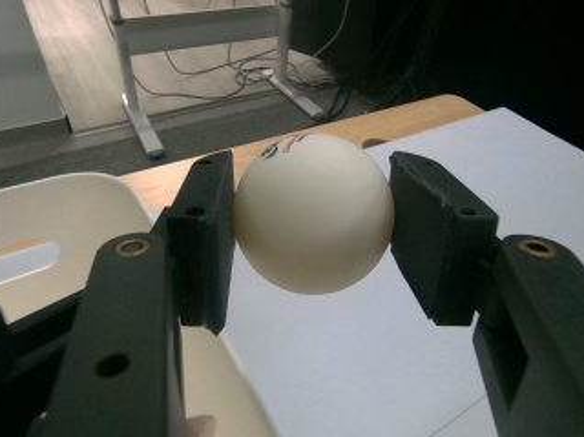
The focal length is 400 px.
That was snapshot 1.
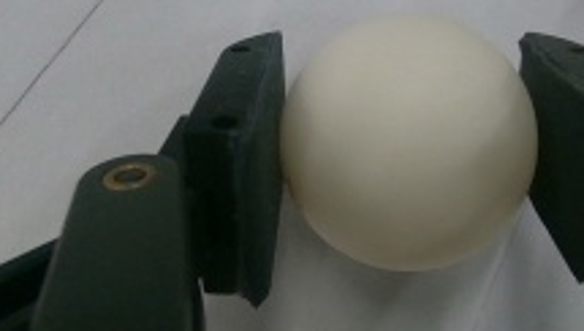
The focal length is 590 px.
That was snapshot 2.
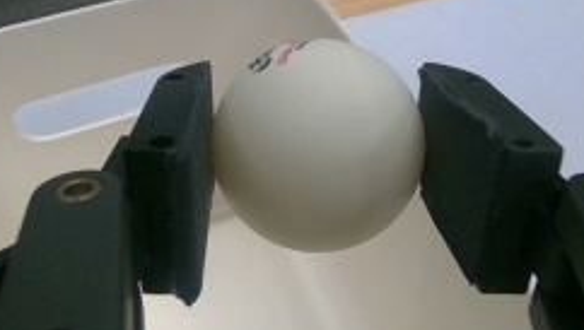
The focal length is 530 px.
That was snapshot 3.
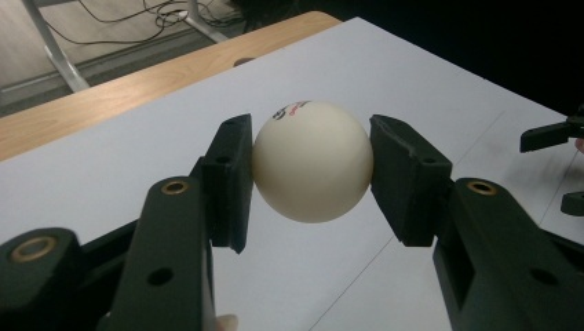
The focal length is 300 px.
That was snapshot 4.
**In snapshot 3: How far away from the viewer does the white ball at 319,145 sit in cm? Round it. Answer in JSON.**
{"answer_cm": 10}

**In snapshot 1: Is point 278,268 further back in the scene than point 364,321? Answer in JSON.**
{"answer": false}

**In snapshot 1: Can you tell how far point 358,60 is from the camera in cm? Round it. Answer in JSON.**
{"answer_cm": 197}

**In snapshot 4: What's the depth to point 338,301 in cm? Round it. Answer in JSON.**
{"answer_cm": 23}

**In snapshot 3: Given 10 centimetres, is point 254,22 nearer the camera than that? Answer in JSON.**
{"answer": false}

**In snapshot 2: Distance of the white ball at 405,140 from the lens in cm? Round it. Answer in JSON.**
{"answer_cm": 8}

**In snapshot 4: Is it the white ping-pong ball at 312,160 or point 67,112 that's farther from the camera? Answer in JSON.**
{"answer": "point 67,112"}

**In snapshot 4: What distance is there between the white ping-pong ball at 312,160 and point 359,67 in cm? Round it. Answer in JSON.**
{"answer_cm": 40}

